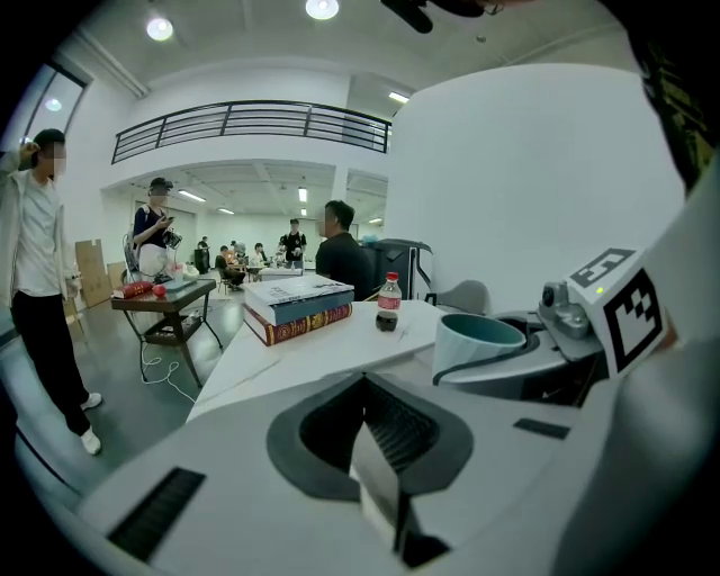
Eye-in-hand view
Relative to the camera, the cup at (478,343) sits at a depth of 10 cm.
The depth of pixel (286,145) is 216 cm.
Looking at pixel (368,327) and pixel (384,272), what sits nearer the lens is pixel (368,327).
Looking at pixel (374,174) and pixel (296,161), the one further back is pixel (374,174).
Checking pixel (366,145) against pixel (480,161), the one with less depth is pixel (480,161).
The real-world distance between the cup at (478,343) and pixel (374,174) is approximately 335 cm.
